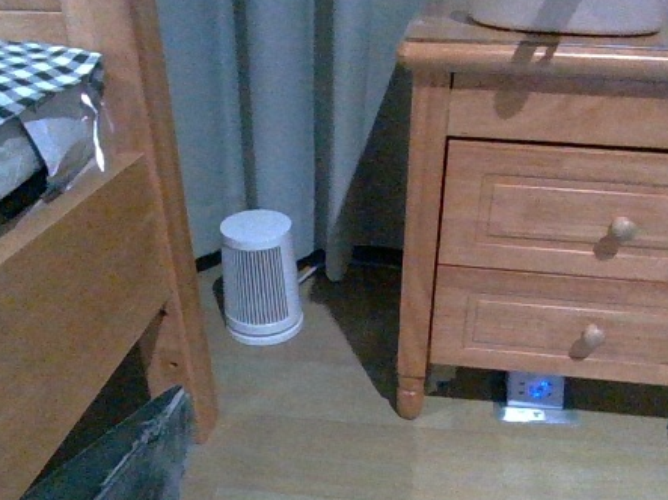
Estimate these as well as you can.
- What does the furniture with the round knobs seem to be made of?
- Light brown wood
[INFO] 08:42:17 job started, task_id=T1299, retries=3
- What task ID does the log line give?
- The task ID in the log line is T1299.
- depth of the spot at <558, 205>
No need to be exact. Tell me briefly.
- Around 63 centimetres.
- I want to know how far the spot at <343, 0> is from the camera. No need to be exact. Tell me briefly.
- 87 centimetres from the camera.
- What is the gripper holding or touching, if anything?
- Nothing that can be seen
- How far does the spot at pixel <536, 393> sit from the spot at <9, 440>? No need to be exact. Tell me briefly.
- Around 66 centimetres.
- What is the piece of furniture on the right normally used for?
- It is normally used for storing small things in its drawers and setting items on top.
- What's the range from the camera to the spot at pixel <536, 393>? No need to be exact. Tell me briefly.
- Somewhere near 82 centimetres.
